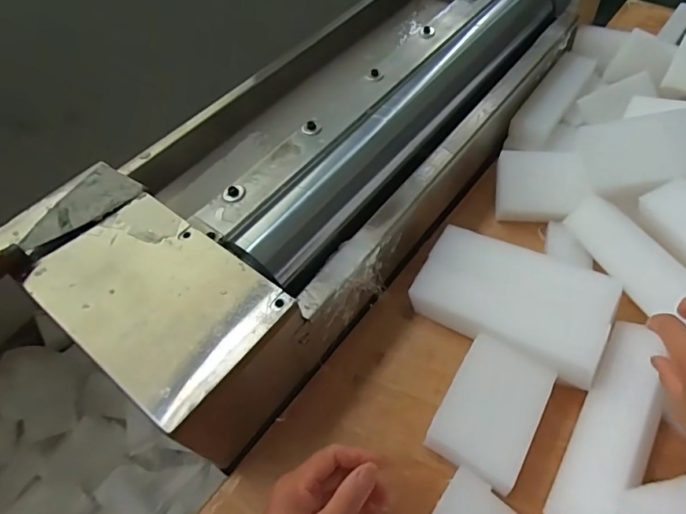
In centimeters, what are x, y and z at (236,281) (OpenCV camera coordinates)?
(-9.0, 2.0, 40.6)

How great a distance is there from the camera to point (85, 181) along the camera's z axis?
487 millimetres

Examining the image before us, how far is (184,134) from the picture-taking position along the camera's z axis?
57.5cm

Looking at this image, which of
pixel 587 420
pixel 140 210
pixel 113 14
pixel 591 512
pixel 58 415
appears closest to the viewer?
pixel 591 512

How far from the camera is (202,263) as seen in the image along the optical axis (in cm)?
42.2

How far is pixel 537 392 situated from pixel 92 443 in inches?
33.09

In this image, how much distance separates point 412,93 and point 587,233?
265 mm

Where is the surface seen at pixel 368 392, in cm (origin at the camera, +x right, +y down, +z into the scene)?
(2.8, 13.9, 48.7)

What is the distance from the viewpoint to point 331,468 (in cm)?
35.7

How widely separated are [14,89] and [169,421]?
2.423ft

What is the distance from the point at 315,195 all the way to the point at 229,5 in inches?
49.51

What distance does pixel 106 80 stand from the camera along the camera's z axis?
107.0 cm

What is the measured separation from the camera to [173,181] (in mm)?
569

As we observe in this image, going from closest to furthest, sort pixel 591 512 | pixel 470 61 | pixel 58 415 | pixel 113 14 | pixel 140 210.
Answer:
1. pixel 591 512
2. pixel 140 210
3. pixel 470 61
4. pixel 58 415
5. pixel 113 14

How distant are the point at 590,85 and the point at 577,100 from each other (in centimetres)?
7.0

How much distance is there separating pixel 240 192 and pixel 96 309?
170 millimetres

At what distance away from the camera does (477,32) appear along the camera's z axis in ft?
1.99

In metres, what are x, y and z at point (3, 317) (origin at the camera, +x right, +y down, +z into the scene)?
(-0.701, 0.121, 1.037)

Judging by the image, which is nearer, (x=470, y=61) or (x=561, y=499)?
(x=561, y=499)

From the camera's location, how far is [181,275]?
419 millimetres

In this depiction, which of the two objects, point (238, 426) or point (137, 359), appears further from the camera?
point (238, 426)

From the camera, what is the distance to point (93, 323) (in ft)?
1.32

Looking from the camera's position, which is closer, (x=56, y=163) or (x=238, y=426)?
(x=238, y=426)
